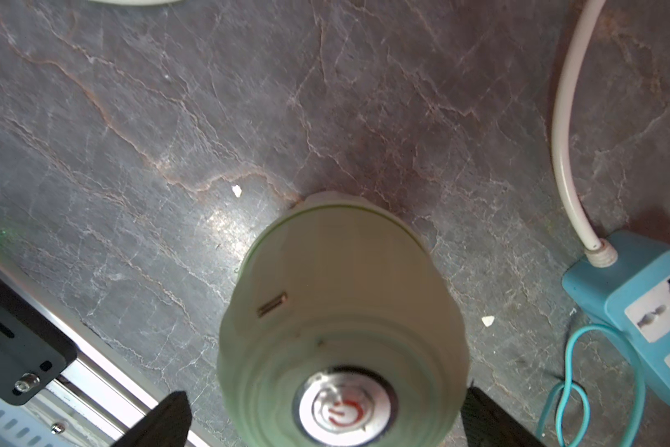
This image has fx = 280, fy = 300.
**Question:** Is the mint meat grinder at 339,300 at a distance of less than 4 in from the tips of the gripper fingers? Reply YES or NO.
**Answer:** YES

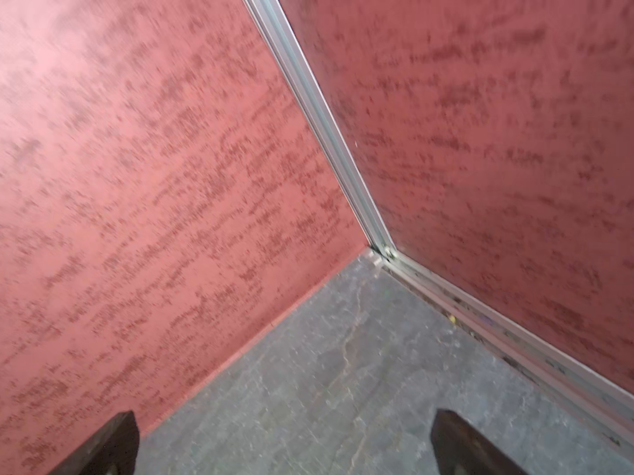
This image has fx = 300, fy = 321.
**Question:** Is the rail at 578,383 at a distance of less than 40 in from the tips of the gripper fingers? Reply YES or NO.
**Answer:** YES

